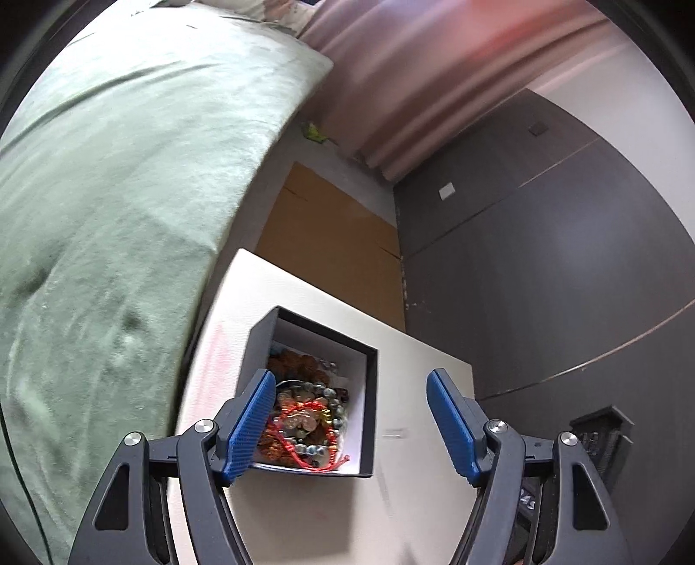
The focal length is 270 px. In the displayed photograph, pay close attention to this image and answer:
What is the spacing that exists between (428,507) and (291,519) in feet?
0.66

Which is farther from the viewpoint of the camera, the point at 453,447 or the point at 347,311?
the point at 347,311

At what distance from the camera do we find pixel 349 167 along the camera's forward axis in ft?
4.67

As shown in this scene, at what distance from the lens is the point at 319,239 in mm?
1007

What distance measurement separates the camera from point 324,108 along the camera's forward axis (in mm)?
1172

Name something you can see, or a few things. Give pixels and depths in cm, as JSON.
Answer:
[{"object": "box", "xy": [367, 404], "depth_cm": 21.7}]

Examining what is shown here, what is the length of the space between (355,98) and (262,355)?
4.730ft

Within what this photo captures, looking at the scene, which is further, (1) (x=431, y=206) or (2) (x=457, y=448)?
(1) (x=431, y=206)

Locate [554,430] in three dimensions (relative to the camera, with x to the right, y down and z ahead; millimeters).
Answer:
(548, 344, 494)

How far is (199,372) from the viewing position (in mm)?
181

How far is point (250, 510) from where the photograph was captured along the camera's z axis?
6.03 inches

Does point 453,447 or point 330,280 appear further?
point 330,280

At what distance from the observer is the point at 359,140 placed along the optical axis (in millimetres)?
1310

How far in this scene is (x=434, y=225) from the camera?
3.997 ft

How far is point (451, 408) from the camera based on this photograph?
87mm

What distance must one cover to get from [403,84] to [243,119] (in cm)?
111.9

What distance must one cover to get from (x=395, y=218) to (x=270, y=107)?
116.8 centimetres

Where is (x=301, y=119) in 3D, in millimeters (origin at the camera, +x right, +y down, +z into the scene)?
(-273, -1040, 1248)
